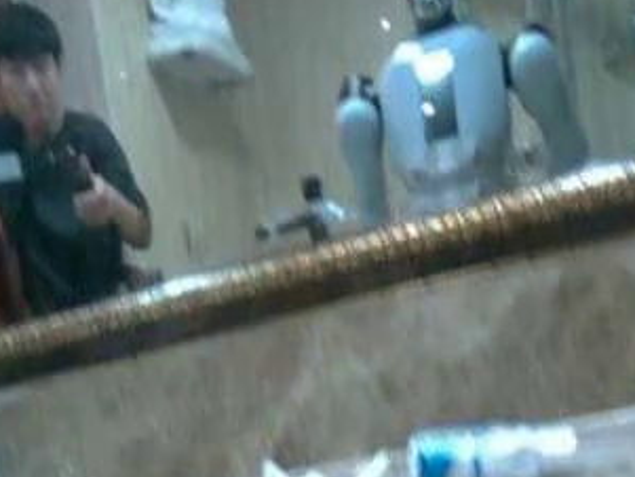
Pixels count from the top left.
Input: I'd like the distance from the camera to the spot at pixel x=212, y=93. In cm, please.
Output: 320.0 cm.
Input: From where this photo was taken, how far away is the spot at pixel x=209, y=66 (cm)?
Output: 295.5 cm.
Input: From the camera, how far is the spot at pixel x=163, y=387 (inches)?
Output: 31.7 in.
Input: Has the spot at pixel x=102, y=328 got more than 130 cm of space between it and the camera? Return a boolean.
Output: False
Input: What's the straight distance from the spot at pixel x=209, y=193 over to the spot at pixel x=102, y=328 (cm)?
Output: 226.2 cm.
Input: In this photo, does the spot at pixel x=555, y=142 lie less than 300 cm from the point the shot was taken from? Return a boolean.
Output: True
